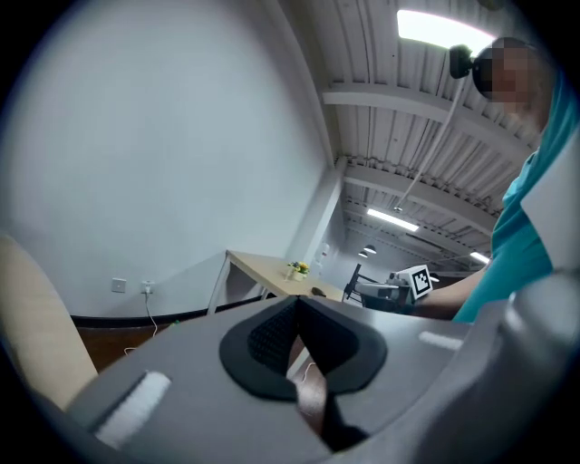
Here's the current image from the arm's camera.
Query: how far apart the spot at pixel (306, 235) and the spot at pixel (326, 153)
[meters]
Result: 1.281
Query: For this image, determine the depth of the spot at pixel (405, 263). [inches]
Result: 152.7
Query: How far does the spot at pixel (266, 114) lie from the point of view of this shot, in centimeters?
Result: 88.0
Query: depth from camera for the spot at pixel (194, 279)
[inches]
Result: 34.6
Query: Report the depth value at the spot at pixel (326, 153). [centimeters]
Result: 187.3
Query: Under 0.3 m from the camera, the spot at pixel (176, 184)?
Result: no
